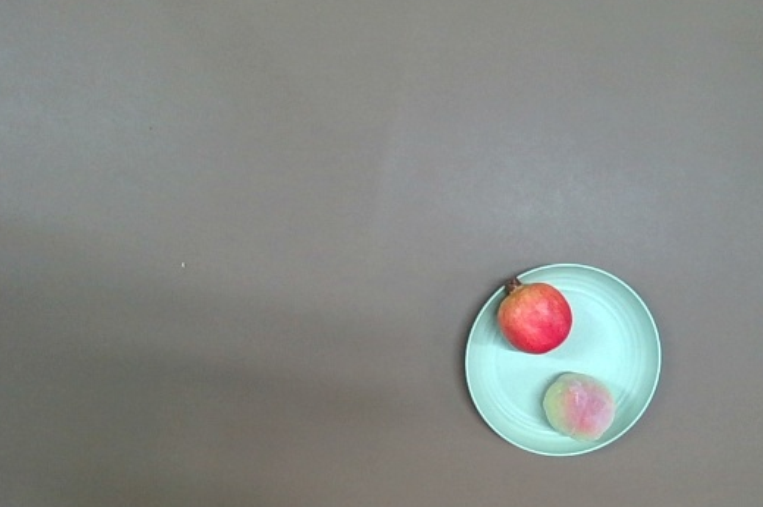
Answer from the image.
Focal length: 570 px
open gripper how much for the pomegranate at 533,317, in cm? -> Close to 7.9 cm.
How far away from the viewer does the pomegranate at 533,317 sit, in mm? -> It's 593 mm away.
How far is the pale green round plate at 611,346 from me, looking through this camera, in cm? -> Roughly 66.4 cm.
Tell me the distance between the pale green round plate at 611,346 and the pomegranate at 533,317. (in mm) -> Roughly 127 mm in a straight line.
